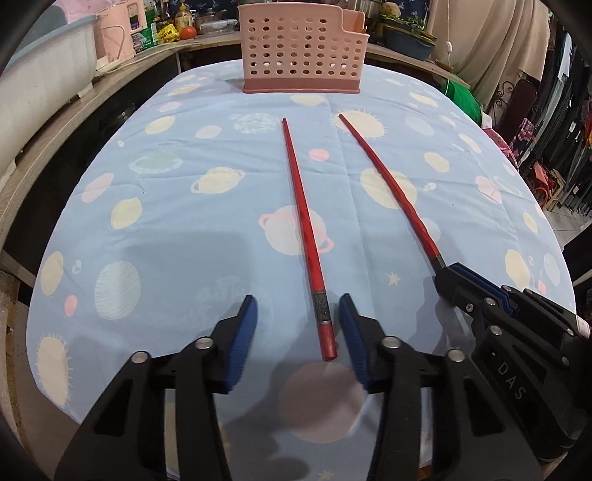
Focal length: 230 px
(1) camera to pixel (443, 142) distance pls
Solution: Relative to the camera, pixel (443, 142) sits at a depth of 242 millimeters.
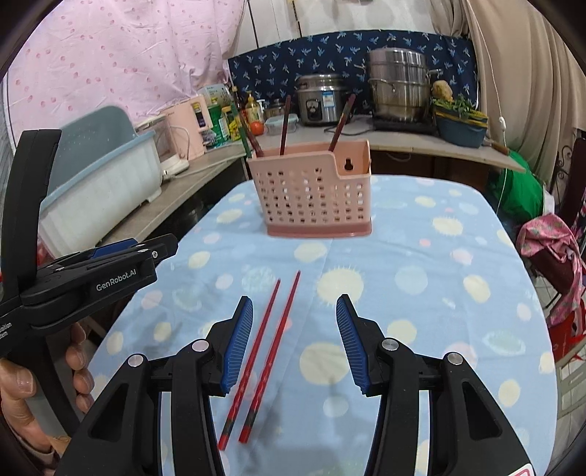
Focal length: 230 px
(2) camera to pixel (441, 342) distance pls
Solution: Relative to the camera, pixel (441, 342) sits at a depth of 200 millimeters.
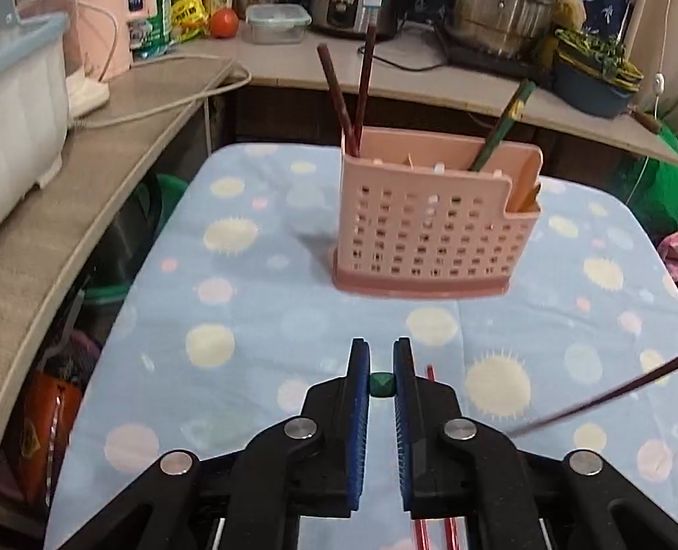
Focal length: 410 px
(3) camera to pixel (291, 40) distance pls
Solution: Relative to the camera, pixel (291, 40) sits at a depth of 834 millimeters.
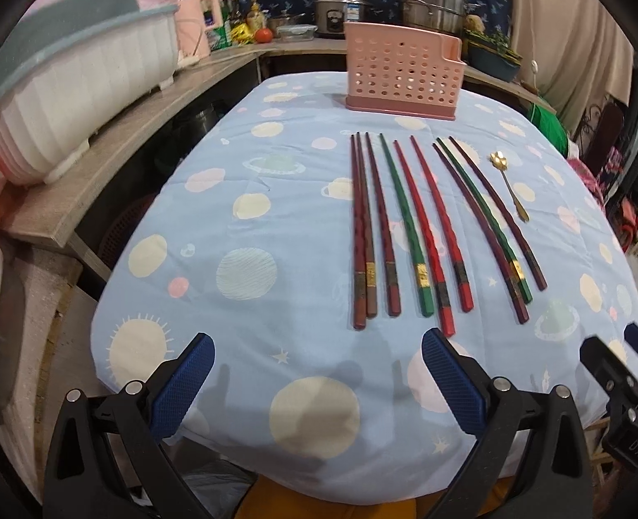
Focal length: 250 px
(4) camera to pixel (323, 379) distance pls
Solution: Relative to the camera, pixel (323, 379) sits at a depth of 141 millimeters.
